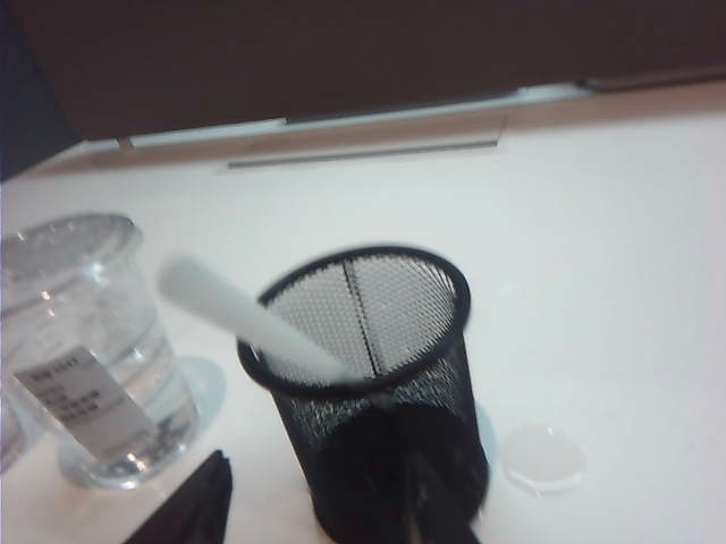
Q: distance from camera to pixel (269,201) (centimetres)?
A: 57.5 centimetres.
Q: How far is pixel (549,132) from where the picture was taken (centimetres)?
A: Pixel (549,132) sits about 56.7 centimetres away.
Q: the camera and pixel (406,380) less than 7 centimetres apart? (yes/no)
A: No.
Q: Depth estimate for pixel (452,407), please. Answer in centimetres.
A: It's roughly 19.7 centimetres from the lens.
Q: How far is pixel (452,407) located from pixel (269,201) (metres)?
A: approx 0.425 metres
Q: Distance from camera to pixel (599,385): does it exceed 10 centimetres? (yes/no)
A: Yes.
